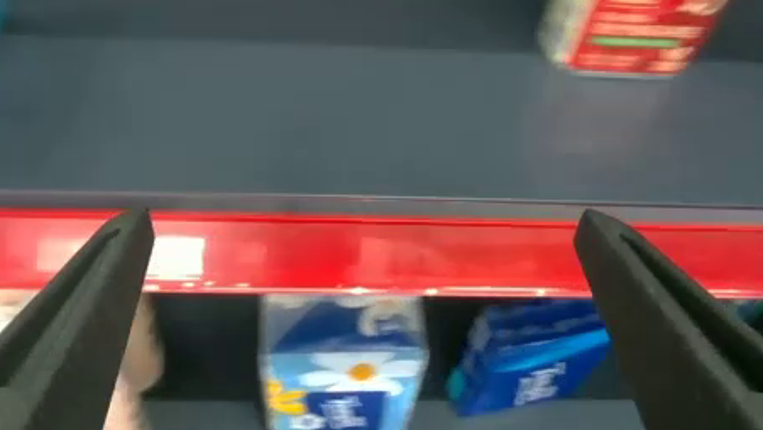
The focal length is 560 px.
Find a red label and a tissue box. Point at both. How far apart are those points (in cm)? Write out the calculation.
Red label: at (650, 22), depth ≈ 29.7 cm
Tissue box: at (342, 341), depth ≈ 43.4 cm
Gap across the image ≈ 25.3 cm
Depth gap = 43.4 - 29.7 = 13.7 cm
Total distance = sqrt(gap across the image^2 + depth gap^2) = sqrt(25.3^2 + 13.7^2) = 28.8 cm
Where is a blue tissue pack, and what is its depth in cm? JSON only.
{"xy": [537, 341], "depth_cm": 49.4}
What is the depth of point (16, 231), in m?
0.24
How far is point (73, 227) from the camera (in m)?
0.24
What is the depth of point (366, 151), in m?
0.27
